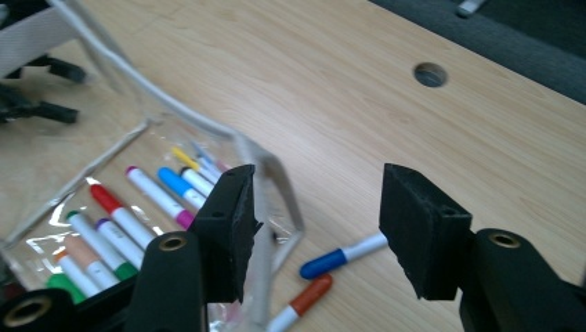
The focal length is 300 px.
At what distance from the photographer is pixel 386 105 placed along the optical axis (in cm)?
40.2

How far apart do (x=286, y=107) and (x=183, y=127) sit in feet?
0.444

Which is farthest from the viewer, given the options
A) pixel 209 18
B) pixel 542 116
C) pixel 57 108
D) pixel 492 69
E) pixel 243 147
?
pixel 209 18

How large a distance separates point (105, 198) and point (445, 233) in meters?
0.344

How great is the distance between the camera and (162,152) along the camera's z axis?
36.3 cm

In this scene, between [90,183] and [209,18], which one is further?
[209,18]

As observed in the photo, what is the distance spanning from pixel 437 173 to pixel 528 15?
5.367ft

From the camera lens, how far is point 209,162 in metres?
0.356

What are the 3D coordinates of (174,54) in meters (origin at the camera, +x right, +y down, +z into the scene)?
(-0.174, -0.164, 0.442)

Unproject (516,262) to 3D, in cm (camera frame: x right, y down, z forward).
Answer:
(4.5, 1.9, 6.0)

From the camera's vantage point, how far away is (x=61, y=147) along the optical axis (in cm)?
36.5

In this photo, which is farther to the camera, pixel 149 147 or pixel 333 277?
pixel 149 147

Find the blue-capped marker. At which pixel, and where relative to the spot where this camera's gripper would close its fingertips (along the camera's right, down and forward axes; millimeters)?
(339,257), offset (37, 84, 182)

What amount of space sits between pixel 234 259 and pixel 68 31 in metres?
0.277

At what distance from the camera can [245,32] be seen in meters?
0.466

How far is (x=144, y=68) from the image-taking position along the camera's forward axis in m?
0.429

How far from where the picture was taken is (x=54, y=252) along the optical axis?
30.6 cm

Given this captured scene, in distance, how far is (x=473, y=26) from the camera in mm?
1411
